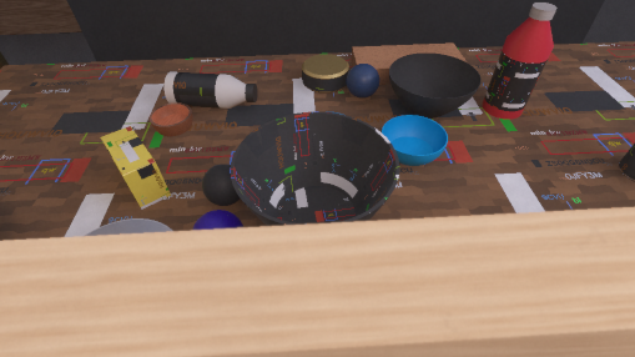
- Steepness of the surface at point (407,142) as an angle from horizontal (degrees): 1 degree
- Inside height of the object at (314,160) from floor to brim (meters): 0.090 m
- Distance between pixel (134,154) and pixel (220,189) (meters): 0.118 m
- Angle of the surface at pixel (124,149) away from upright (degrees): 90 degrees
